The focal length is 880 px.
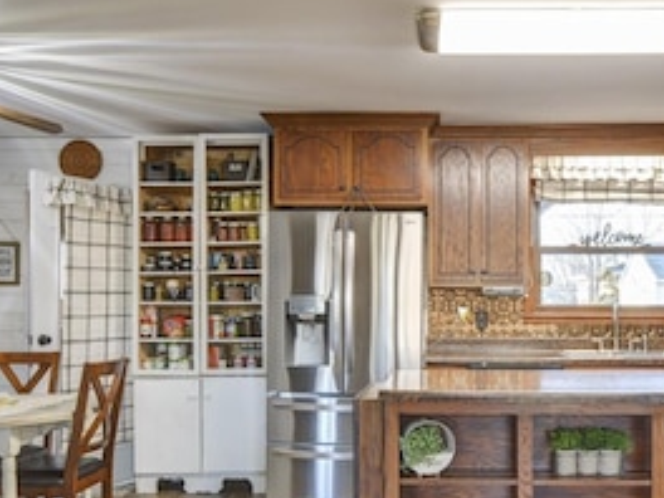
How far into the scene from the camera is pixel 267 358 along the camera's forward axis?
5.38 meters

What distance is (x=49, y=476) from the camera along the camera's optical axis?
4.05 meters

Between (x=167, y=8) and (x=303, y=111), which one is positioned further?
(x=303, y=111)

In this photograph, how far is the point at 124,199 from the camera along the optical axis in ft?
20.5

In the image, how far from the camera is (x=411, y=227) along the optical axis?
5283 millimetres

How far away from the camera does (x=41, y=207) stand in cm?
533

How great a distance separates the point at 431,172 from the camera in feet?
18.6

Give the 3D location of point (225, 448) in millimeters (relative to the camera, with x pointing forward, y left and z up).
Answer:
(5819, 676, -1302)

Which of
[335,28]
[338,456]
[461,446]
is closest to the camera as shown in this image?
[461,446]

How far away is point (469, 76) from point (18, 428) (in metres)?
2.65

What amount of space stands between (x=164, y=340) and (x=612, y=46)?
351 cm

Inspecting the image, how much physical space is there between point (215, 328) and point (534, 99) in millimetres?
2536

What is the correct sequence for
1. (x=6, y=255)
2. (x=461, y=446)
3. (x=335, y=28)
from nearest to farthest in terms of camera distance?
(x=461, y=446) < (x=335, y=28) < (x=6, y=255)

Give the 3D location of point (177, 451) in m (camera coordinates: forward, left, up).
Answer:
(5.87, 0.98, -1.32)

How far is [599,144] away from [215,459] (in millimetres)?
3232

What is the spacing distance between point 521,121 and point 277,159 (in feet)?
5.12

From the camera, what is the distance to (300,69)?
4.51 metres

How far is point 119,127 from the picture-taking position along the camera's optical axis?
6.04m

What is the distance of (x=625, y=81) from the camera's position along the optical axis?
14.8ft

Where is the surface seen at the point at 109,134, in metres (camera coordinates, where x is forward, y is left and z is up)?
(6.30, 1.47, 0.76)

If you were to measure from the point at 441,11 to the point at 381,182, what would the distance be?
198cm

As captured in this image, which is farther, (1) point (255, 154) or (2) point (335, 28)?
(1) point (255, 154)
